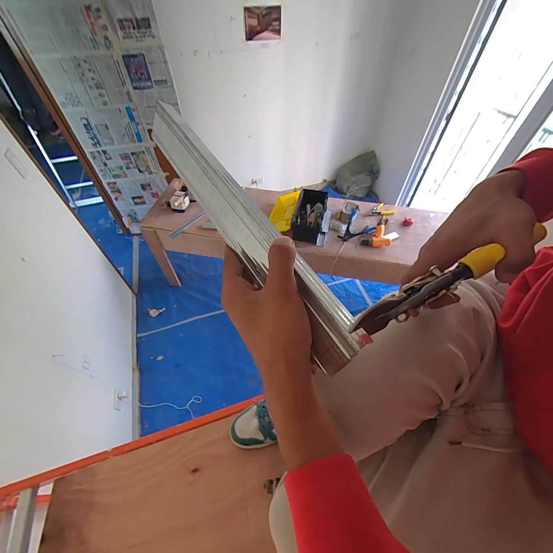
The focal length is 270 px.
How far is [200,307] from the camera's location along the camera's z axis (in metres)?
2.37

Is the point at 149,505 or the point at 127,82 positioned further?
the point at 127,82

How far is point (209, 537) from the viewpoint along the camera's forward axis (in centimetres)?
56.4

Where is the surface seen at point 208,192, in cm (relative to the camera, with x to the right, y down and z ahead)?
(-7.5, -9.3, 29.7)

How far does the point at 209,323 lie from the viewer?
2.27 meters

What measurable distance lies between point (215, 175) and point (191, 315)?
86.37 inches

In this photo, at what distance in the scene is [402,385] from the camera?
24.8 centimetres

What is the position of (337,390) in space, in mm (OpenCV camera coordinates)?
(53, 99, 234)

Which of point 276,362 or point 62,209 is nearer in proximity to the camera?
point 276,362

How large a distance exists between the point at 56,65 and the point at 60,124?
437mm

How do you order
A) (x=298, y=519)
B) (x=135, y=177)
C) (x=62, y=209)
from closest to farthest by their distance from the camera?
(x=298, y=519) → (x=62, y=209) → (x=135, y=177)

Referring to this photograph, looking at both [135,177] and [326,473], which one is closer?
[326,473]

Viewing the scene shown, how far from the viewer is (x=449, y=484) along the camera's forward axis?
0.29m

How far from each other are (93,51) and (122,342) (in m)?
1.98

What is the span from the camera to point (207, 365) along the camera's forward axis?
2.07 metres

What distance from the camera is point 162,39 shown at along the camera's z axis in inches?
73.46

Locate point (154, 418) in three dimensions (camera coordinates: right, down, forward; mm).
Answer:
(-824, 958, 1802)

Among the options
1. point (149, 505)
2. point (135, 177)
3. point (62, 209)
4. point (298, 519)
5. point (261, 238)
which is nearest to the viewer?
point (298, 519)

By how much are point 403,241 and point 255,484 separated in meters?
1.82

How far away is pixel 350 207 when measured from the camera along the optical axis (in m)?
2.03

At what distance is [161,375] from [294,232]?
1.42 metres

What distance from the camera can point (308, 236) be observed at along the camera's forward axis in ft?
5.98

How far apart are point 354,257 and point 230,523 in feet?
5.12
